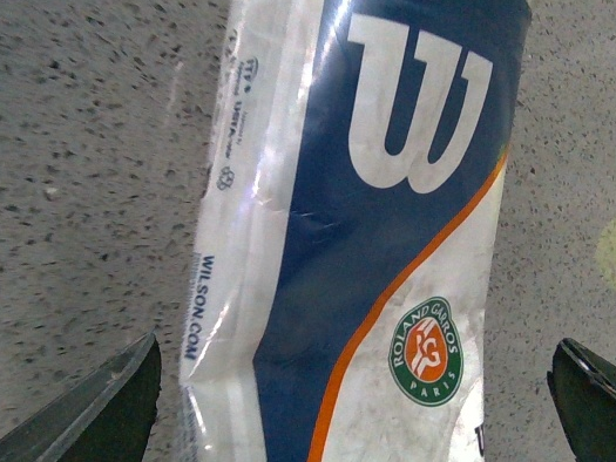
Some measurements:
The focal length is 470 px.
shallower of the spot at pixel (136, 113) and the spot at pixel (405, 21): the spot at pixel (405, 21)
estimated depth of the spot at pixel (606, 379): 8.2 centimeters
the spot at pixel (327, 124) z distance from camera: 9.0 centimeters
